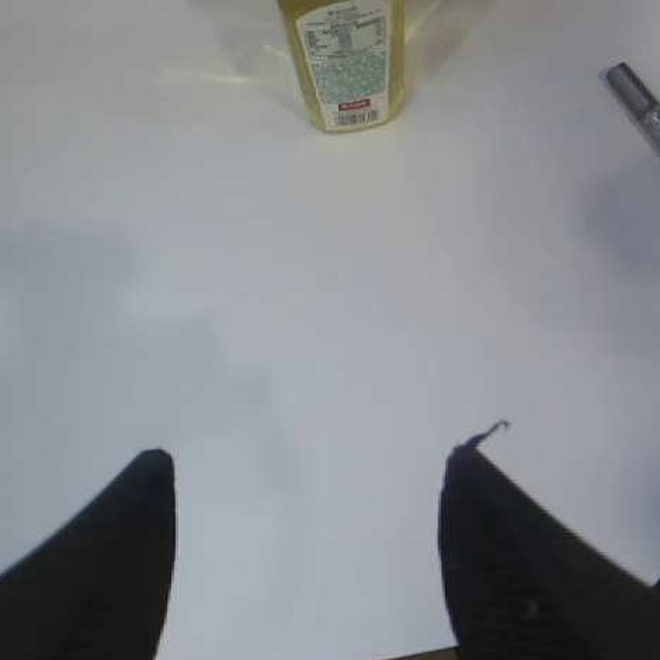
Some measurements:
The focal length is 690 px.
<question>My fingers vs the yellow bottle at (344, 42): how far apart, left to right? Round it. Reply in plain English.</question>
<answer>Something like 2 centimeters right.</answer>
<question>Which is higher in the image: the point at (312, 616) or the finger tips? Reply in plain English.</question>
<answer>The finger tips are higher in the image.</answer>
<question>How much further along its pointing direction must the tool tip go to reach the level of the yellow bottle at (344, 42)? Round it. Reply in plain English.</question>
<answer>Something like 25 centimeters.</answer>
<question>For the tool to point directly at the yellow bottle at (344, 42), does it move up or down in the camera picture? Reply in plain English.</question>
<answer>Up, toward the yellow bottle at (344, 42).</answer>
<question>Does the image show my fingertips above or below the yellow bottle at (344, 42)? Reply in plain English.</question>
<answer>The fingertips appear below the yellow bottle at (344, 42) in the image.</answer>
